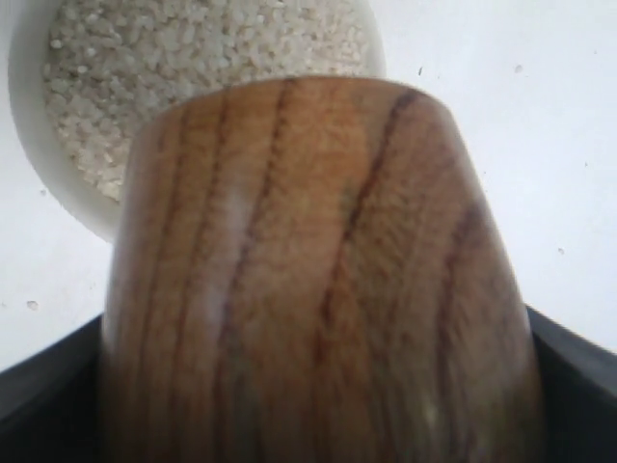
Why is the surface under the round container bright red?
It isn't red; it's white.

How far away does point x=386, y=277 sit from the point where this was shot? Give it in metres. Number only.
0.070

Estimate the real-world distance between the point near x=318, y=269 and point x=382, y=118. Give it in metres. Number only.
0.029

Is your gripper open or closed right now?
Partly open, around a wood-grained object.

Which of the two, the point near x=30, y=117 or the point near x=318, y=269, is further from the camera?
point near x=30, y=117

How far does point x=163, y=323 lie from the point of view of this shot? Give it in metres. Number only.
0.070

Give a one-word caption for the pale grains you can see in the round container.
Rice

